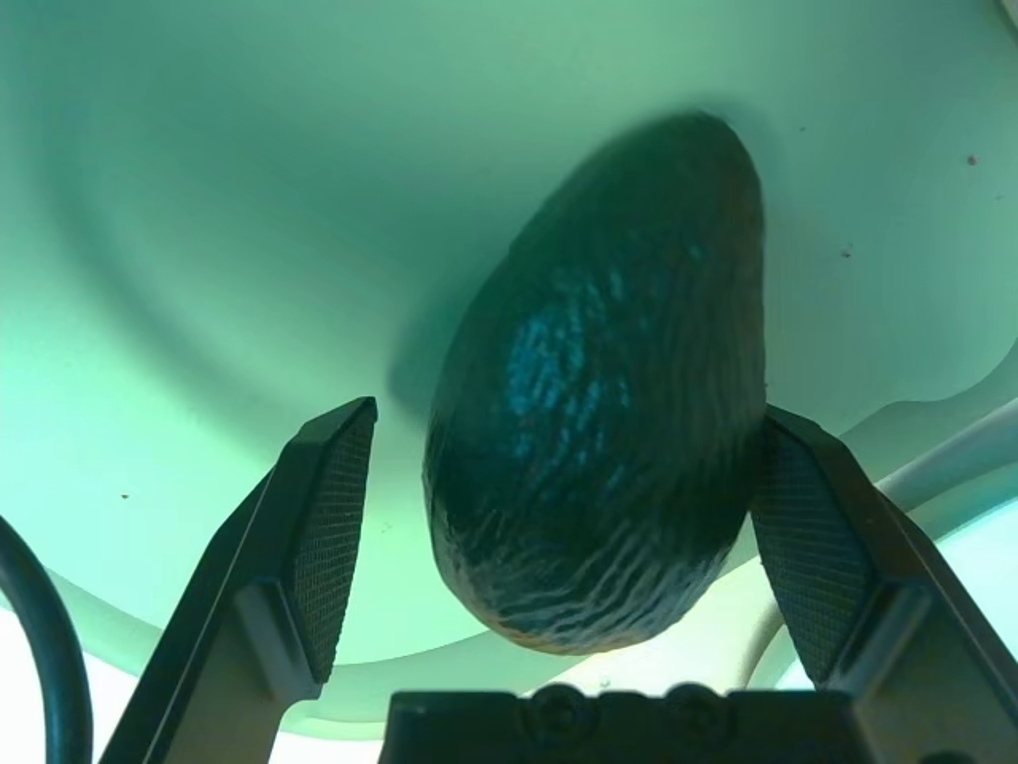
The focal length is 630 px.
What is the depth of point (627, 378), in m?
0.09
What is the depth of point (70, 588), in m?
0.15
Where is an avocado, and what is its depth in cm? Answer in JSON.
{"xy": [595, 444], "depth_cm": 9.5}
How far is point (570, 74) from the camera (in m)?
0.11
